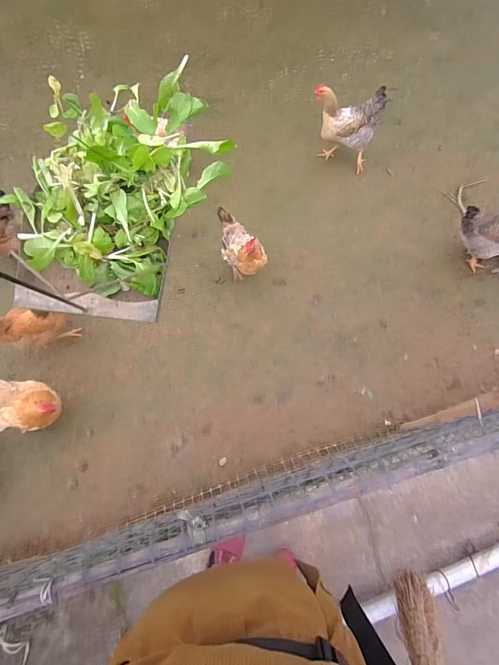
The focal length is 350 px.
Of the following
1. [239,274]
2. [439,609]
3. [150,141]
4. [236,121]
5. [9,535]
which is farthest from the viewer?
[236,121]

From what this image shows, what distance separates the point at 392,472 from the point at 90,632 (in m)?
1.16

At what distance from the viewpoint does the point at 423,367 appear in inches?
64.09

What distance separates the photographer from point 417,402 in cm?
156.8

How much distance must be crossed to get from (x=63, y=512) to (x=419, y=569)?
1282 millimetres

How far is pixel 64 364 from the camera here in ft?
5.43

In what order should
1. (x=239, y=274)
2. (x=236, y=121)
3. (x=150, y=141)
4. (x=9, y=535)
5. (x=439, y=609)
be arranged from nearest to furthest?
(x=150, y=141) → (x=439, y=609) → (x=9, y=535) → (x=239, y=274) → (x=236, y=121)

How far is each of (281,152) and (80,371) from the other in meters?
1.75

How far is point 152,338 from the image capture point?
1682 millimetres

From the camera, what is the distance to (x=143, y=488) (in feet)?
4.57

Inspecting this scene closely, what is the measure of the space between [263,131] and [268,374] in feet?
5.30

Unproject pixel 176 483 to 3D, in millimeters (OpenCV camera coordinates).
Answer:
(-293, 600, 1404)

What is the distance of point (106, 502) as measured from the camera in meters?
1.35

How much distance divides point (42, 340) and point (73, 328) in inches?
7.79

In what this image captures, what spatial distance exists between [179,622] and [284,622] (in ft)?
0.35

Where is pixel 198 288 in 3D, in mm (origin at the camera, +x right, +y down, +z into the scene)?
(-270, -233, 1796)

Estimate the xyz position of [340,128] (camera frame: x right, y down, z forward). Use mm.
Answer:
(500, -1125, 1887)

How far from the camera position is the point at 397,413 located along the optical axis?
5.076 feet

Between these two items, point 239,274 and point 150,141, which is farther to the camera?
point 239,274

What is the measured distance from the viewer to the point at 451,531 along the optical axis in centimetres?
122.6

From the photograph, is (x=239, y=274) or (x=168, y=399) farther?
(x=239, y=274)

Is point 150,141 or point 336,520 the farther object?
point 336,520

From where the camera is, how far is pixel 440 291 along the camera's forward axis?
1.78 m
